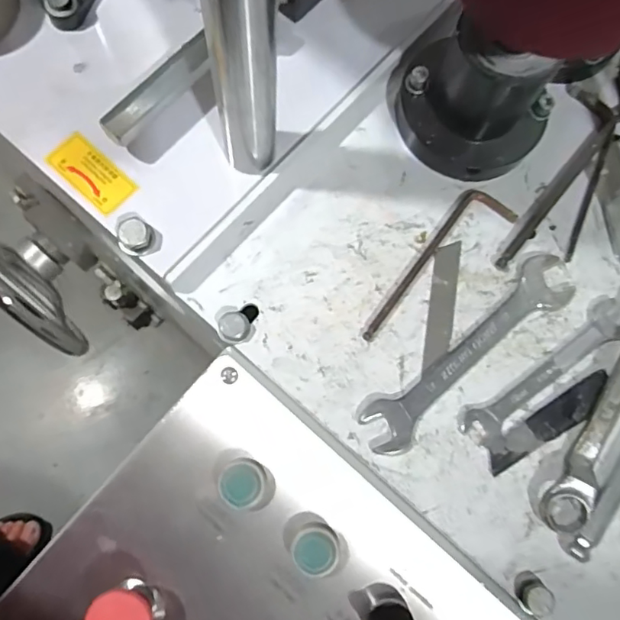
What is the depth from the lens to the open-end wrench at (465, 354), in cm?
37.0
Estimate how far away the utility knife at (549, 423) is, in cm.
36.2
